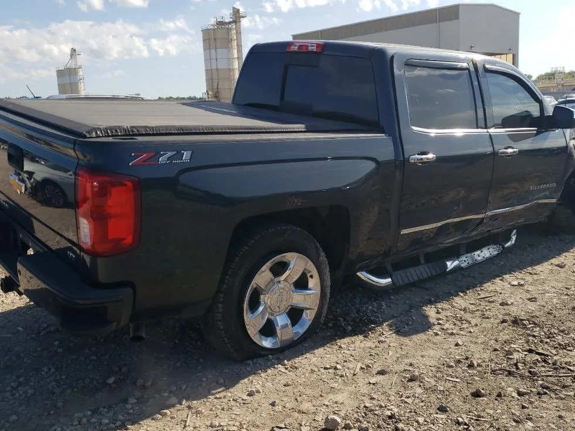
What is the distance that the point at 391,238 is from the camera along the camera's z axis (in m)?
4.01

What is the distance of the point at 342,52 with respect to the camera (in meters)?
4.25

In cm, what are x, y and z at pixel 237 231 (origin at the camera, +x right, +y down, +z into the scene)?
(-28, 9, 331)

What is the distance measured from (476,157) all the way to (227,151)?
2266 millimetres

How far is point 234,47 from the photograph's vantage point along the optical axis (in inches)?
2619

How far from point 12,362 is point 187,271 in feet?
4.67

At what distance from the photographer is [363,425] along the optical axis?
9.42 feet

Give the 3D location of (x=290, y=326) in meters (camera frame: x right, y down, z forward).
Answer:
(0.02, 0.68, 3.62)

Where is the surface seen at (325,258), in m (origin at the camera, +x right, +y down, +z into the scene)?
(0.24, 0.27, 3.72)

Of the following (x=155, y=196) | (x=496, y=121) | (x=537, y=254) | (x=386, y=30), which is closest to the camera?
(x=155, y=196)

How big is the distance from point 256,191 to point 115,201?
766mm

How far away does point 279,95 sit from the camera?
473 centimetres

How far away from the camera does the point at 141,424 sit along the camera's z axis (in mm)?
2980

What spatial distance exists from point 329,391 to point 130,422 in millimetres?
1053

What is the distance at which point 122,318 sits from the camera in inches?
114

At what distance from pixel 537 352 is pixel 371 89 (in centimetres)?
205

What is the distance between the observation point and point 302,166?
336 cm

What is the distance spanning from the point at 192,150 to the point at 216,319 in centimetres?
99

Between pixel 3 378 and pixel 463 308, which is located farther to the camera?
pixel 463 308

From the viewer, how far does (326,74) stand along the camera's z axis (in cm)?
434

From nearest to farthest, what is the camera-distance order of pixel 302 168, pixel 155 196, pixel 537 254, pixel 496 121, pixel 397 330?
pixel 155 196 → pixel 302 168 → pixel 397 330 → pixel 496 121 → pixel 537 254

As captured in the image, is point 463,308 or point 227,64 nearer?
point 463,308

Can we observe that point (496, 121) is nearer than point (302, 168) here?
No
